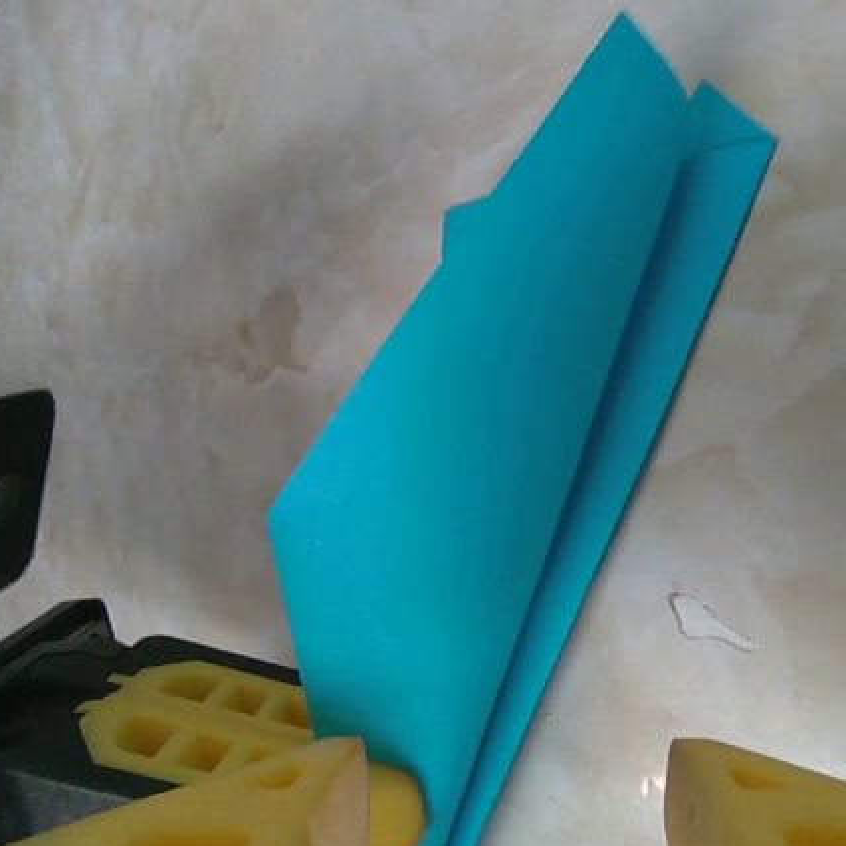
<question>Which way should you move, and how far in each direction, so you point directly at the paper seen at (x=514, y=476) (centimeters)?</question>
<answer>left: 0.0 centimeters, up: 1.7 centimeters</answer>
<question>Distance from the jaw tips to the paper seen at (x=514, y=476) along the approach axis?
(A) 2.6 centimeters
(B) 4.8 centimeters</question>
<answer>(B) 4.8 centimeters</answer>
